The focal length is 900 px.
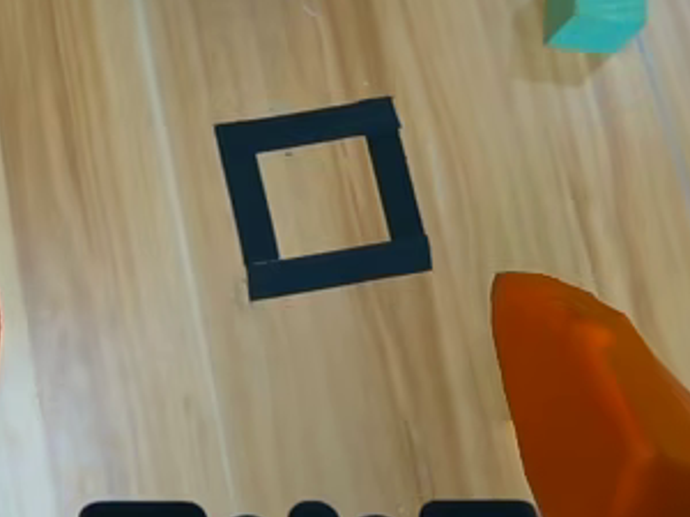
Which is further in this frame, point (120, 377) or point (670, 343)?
point (670, 343)

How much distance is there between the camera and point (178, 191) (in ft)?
1.607

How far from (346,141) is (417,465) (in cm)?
18.1

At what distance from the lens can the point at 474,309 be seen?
506 mm

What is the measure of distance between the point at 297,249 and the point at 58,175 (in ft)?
0.451

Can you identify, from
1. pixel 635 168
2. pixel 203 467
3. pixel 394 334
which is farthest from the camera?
pixel 635 168

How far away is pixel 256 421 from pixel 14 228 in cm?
16.6

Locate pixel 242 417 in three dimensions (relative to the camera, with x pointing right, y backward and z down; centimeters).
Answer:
(-5.4, -47.1, 8.3)

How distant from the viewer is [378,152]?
0.515m

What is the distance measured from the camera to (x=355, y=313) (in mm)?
494

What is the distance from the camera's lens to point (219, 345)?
0.477 meters

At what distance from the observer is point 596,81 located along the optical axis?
547 mm

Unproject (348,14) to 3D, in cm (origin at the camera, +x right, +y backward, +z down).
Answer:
(0.1, -52.9, -14.2)

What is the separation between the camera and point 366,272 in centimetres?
49.9

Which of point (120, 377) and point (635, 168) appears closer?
point (120, 377)

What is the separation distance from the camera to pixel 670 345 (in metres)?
0.521

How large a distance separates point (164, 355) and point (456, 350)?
0.157 m

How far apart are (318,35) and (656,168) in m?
0.207

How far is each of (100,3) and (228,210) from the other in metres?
0.143

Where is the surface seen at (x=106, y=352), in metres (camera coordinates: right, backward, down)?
(-0.126, -0.465, 0.050)

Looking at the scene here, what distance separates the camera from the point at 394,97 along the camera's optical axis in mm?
523

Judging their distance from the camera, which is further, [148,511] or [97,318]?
[97,318]

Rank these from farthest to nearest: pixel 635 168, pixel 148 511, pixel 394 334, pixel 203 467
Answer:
pixel 635 168, pixel 394 334, pixel 203 467, pixel 148 511
